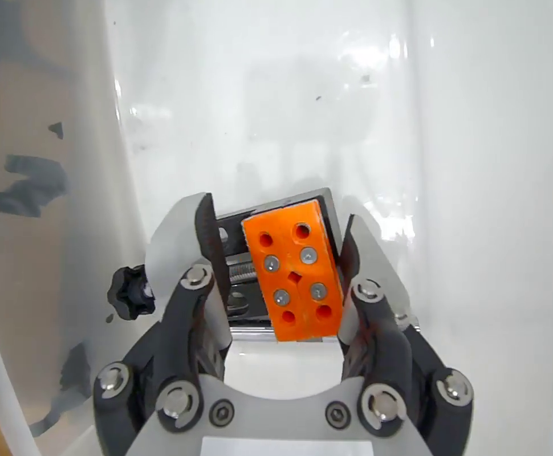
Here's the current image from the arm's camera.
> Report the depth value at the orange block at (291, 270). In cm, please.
11.2
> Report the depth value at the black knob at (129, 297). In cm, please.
14.1
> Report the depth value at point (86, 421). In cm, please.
13.8
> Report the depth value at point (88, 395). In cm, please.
14.6
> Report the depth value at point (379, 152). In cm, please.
13.7
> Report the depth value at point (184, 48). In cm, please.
15.0
